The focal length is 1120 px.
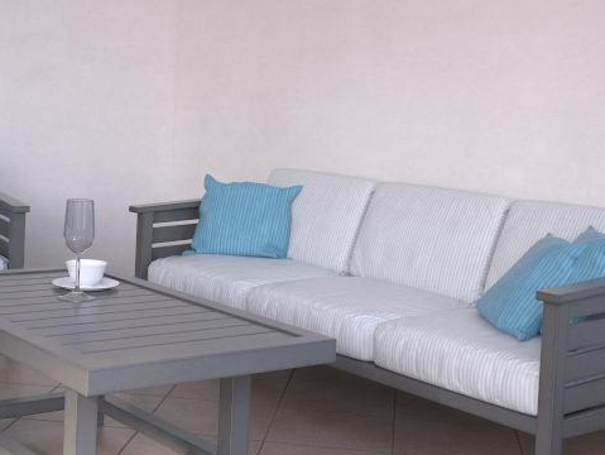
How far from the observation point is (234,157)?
5.46 m

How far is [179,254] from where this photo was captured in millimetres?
4759

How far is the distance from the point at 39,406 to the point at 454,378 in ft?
4.12

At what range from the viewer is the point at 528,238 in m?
3.77

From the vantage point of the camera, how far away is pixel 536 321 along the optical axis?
329 centimetres

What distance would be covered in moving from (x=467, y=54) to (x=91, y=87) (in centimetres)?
210

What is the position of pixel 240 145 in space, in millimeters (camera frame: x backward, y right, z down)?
(-5411, -301, -395)

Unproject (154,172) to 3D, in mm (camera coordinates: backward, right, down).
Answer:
(-5825, -774, -287)

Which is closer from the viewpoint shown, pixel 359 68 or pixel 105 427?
pixel 105 427

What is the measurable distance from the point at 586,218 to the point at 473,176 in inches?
27.8

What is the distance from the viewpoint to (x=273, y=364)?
2733mm

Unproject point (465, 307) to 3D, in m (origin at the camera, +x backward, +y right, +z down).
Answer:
(-3.88, 0.55, 0.27)

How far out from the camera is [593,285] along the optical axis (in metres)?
3.09

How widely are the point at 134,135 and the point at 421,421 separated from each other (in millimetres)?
2502

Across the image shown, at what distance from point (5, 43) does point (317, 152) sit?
159cm

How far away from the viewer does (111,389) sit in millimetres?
2448

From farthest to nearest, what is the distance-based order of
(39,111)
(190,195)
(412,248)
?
(190,195)
(39,111)
(412,248)

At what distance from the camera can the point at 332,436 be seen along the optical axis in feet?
12.0

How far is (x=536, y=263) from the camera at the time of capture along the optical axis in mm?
3361

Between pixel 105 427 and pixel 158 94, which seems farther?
pixel 158 94

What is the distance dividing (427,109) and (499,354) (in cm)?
150

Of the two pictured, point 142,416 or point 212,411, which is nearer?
point 142,416

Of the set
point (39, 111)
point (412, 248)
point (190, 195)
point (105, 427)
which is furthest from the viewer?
point (190, 195)
